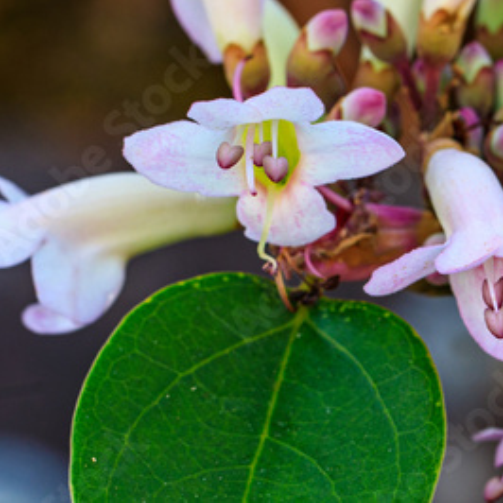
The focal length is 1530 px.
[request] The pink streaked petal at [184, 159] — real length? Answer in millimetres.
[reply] 11 millimeters
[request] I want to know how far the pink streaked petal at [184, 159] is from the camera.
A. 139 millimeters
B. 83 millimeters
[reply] A
